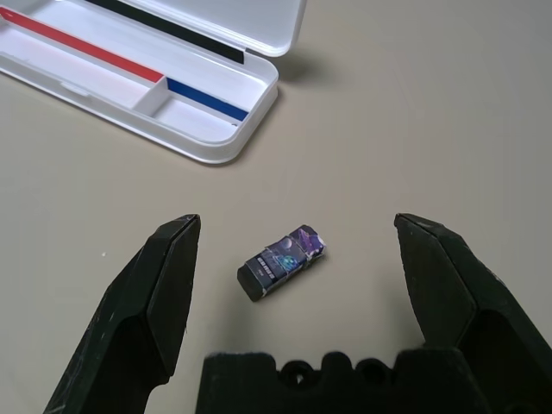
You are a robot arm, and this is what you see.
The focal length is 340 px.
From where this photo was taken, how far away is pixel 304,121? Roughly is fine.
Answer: Approximately 0.22 metres
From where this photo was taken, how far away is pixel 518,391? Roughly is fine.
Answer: Approximately 0.07 metres
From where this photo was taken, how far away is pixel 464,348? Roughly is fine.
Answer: Approximately 0.08 metres
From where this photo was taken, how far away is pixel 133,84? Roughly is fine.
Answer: Approximately 0.22 metres
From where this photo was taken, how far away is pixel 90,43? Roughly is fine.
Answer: Approximately 0.22 metres
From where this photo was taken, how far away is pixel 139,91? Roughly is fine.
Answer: Approximately 0.21 metres
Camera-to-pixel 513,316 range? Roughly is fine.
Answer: Approximately 0.07 metres
